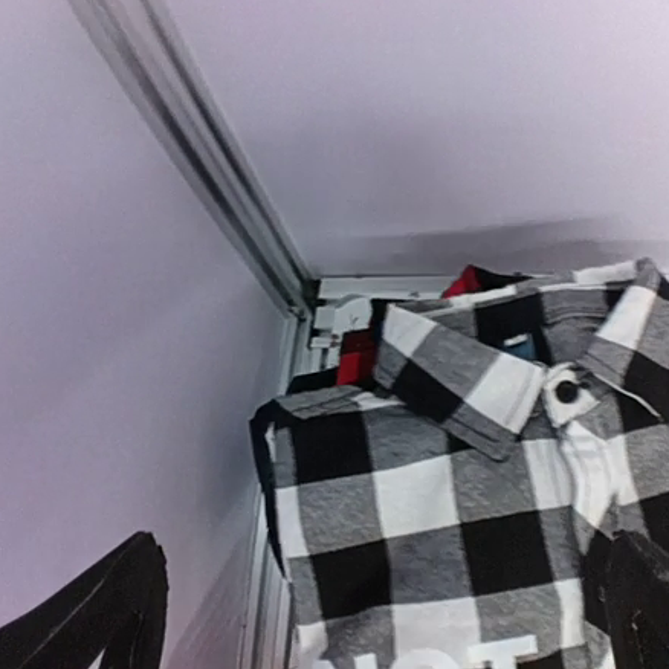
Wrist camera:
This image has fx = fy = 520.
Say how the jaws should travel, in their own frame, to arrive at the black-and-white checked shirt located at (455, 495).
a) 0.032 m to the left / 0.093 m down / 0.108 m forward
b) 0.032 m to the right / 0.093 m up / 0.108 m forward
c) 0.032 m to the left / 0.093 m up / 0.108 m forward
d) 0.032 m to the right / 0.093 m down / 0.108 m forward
d)

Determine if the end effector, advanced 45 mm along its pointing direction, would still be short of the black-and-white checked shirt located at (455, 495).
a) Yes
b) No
a)

